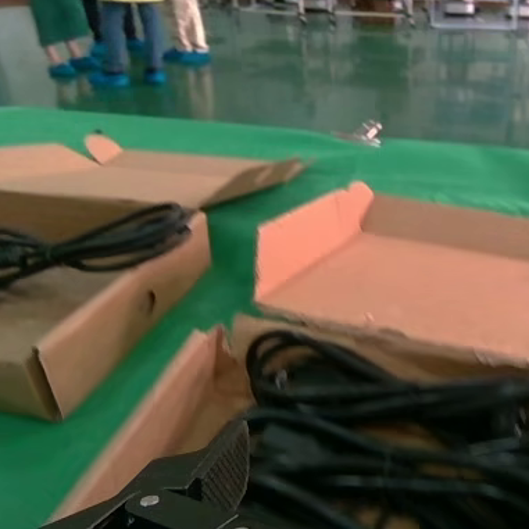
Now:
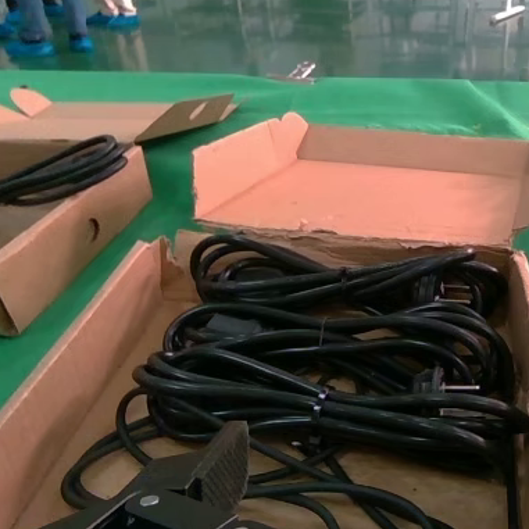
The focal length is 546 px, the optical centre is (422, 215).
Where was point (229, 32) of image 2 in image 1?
[292, 72]
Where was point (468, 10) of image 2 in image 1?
[526, 62]
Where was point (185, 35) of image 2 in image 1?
[250, 73]
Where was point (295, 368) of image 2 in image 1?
[354, 502]
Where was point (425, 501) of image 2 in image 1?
out of view
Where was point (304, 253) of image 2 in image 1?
[369, 355]
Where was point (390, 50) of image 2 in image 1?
[446, 99]
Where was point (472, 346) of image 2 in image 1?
out of view
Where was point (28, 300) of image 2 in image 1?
[76, 382]
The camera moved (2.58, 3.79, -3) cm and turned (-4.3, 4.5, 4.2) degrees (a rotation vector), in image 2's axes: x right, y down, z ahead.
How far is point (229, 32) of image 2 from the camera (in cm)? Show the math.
Match in image 1: (292, 72)
Lens distortion: small
Without the rotation = (292, 72) rotated by (4.3, -4.5, -4.2) degrees = (230, 35)
Disparity in y = 35 - 32 = 3 px, too small to triangulate
Depth by eye ≈ 362.7 cm
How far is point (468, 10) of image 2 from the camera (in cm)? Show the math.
Match in image 1: (526, 62)
Lens distortion: small
Without the rotation = (526, 62) rotated by (4.3, -4.5, -4.2) degrees = (471, 13)
Disparity in x = 471 - 468 = 3 px, too small to triangulate
Depth by eye ≈ 388.1 cm
